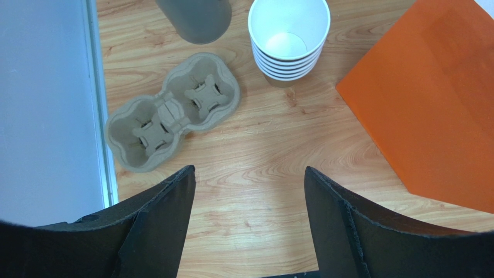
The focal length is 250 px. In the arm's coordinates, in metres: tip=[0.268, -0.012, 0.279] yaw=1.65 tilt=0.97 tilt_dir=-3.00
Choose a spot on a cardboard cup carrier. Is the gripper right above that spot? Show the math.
Cardboard cup carrier: pixel (171, 113)
Where the gripper would land: (264, 168)
Offset right in the image ≈ -0.136 m
Offset up in the image ≈ 0.080 m
Image right, in the arm's axes = (cos(yaw), sin(yaw)) = (cos(1.65), sin(1.65)) = (-0.079, 0.997)
Image up, in the arm's axes = (-sin(yaw), cos(yaw)) = (-0.997, -0.079)
Move = offset right × image right + offset up × image up = -0.136 × (-0.079, 0.997) + 0.080 × (-0.997, -0.079) = (-0.069, -0.142) m
Target = tip + move = (0.268, -0.012) + (-0.069, -0.142) = (0.199, -0.154) m
Length of the move = √((-0.069)² + (-0.142)²) = 0.158 m
Lined up (within 0.02 m)? 0.158 ≥ 0.02, so no
